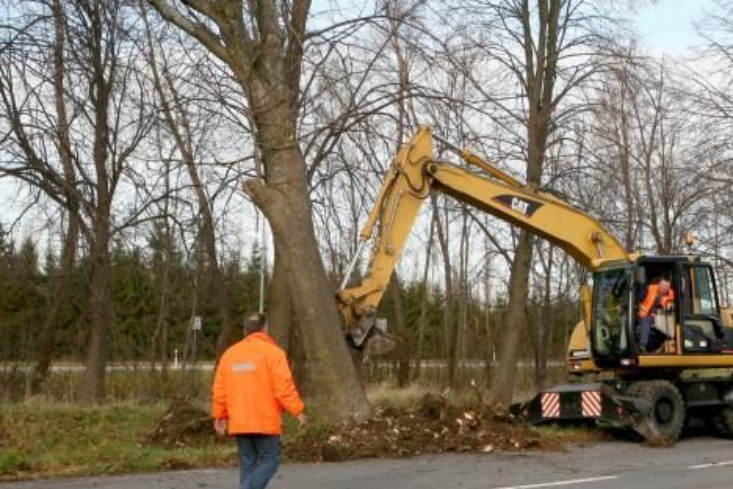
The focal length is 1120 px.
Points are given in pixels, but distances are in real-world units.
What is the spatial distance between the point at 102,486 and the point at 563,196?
16238 mm

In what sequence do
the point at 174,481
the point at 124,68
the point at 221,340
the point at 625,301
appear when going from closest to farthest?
the point at 174,481, the point at 625,301, the point at 124,68, the point at 221,340

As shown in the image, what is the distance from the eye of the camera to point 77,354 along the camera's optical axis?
128 ft

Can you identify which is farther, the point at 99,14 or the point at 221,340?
the point at 221,340

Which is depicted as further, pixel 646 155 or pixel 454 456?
pixel 646 155

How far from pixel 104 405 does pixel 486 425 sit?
781 centimetres

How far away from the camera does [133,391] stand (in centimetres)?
2631

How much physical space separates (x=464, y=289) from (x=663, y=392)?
25.5 meters

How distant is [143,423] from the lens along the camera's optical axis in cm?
1827

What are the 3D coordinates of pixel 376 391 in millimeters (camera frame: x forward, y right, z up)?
(24706, 227, -3233)

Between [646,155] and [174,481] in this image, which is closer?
[174,481]

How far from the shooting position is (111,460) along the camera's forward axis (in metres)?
14.0

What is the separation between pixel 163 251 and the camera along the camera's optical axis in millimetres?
26784

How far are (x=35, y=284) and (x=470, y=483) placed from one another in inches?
664

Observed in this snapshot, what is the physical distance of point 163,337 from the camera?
34.2 m

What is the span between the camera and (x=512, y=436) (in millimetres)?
16378

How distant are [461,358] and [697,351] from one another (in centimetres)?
2417

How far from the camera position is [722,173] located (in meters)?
36.4

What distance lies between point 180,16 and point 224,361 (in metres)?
7.40

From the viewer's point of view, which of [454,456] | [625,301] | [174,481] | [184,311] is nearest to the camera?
[174,481]

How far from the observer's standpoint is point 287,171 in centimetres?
1608

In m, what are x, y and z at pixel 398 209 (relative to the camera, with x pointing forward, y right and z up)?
(17.16, 0.49, 0.54)

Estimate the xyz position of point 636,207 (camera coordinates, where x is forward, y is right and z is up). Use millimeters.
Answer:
(42027, 10247, 1394)
